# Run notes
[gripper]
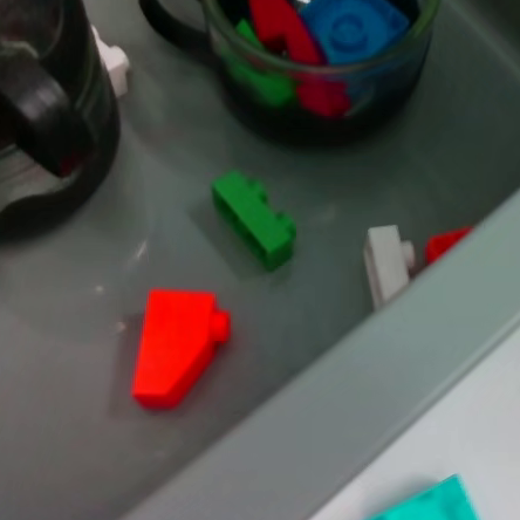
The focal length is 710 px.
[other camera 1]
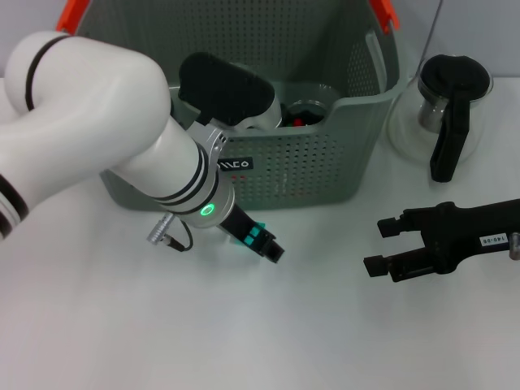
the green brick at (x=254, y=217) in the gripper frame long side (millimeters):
32
